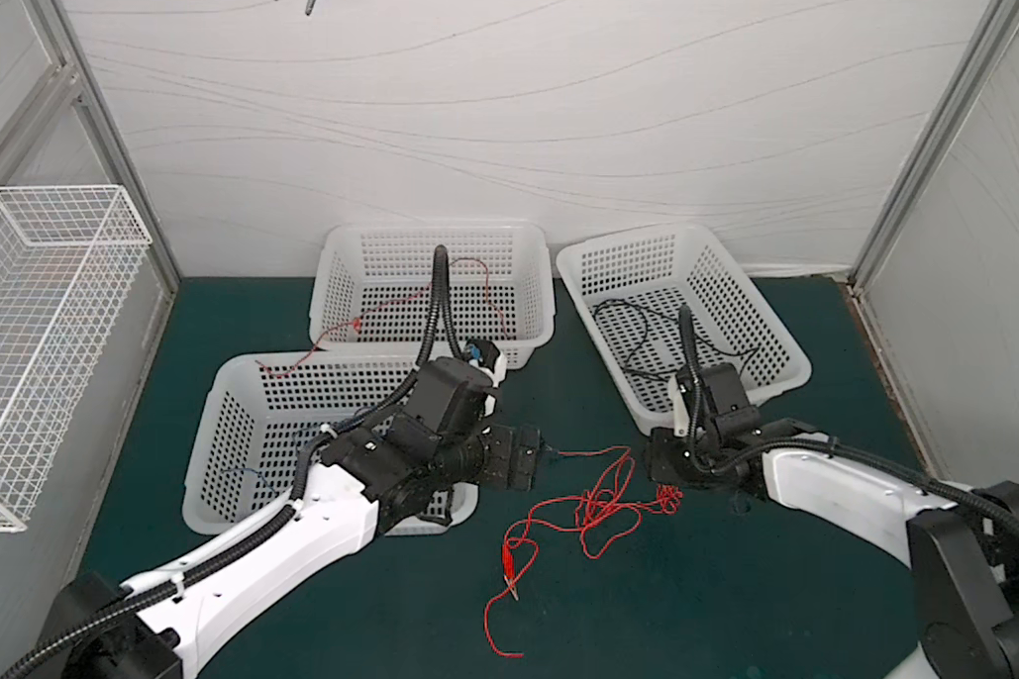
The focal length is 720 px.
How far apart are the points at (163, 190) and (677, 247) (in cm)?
82.6
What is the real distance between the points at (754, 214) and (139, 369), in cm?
103.0
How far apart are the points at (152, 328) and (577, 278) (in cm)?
71.6
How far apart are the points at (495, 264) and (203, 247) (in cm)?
49.1
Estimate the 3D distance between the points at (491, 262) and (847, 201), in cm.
58.3
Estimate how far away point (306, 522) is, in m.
0.52
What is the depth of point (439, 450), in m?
0.62
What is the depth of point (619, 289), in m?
1.21
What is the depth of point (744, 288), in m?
1.10
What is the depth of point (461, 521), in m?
0.85
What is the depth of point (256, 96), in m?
1.01
